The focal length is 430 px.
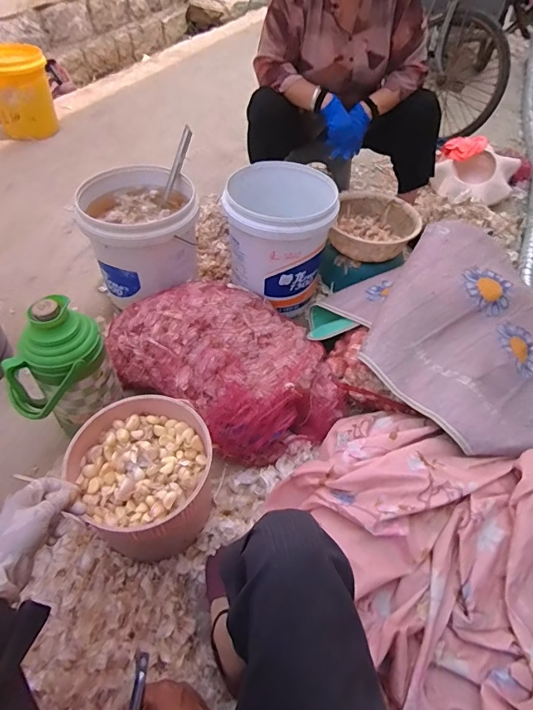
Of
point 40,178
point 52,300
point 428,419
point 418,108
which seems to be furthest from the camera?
point 40,178

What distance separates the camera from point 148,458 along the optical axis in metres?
0.792

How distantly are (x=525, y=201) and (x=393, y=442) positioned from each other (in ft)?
5.459

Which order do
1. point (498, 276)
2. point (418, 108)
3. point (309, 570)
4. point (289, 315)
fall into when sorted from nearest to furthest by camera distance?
point (309, 570) < point (498, 276) < point (289, 315) < point (418, 108)

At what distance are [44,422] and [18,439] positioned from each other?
6.7cm

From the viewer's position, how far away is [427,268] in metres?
1.079

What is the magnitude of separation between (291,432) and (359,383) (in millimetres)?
207

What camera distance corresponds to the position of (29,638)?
0.424m

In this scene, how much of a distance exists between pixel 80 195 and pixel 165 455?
74.0 centimetres

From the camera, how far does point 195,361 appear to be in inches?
40.79

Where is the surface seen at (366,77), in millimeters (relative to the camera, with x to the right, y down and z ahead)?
(313, -875, 1348)

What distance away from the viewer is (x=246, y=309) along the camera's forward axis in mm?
1150

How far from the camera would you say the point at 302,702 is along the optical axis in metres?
0.395

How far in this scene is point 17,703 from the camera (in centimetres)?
45.5

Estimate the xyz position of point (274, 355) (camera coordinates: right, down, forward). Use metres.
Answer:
(0.019, 0.002, 1.101)

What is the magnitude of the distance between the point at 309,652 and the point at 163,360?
74.1 centimetres

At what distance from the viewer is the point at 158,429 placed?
0.838 m

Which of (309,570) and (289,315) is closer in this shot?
(309,570)

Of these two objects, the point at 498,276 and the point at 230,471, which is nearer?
the point at 230,471

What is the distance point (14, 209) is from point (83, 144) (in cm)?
48.7

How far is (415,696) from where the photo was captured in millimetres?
625

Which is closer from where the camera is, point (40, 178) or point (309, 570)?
point (309, 570)

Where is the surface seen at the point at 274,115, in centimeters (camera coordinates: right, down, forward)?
(2.5, -74.6, 133.1)
